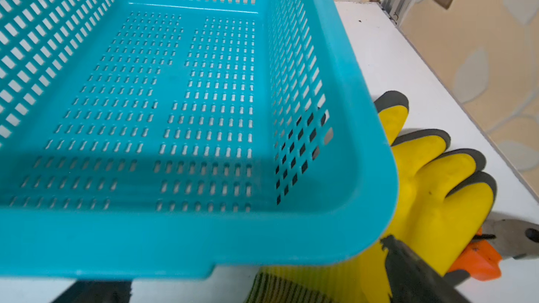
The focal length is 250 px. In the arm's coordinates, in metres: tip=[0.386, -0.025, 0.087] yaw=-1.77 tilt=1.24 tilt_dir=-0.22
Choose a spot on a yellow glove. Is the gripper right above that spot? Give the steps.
Yellow glove: at (433, 191)
Going straight down, the gripper lands at: (257, 258)
Error right in the image ~ 0.128 m
Error up in the image ~ 0.059 m
Image right, in the arm's axes = (cos(yaw), sin(yaw)) = (cos(-1.77), sin(-1.77)) = (-0.198, -0.980)
Image up, in the arm's axes = (-sin(yaw), cos(yaw)) = (0.980, -0.198)
Move = error right * image right + error up * image up = 0.128 * (-0.198, -0.980) + 0.059 * (0.980, -0.198) = (0.032, -0.137) m
Target = tip + move = (0.386, -0.025) + (0.032, -0.137) = (0.418, -0.162) m
Length of the move = sqrt(0.032**2 + (-0.137)**2) = 0.141 m
Lined up (within 0.02 m)? 0.141 >= 0.02, so no
